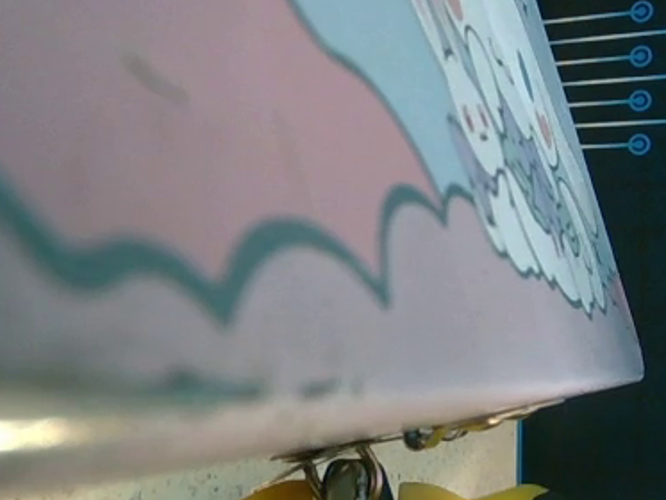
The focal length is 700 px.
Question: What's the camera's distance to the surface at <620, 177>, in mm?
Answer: around 596mm

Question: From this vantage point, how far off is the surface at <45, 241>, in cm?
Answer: around 4.0cm

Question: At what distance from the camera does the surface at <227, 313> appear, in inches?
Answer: around 2.0in

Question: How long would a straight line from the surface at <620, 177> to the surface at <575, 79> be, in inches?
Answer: around 3.7in

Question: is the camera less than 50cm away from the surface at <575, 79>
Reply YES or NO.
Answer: NO

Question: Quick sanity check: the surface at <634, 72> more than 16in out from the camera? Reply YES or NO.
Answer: YES

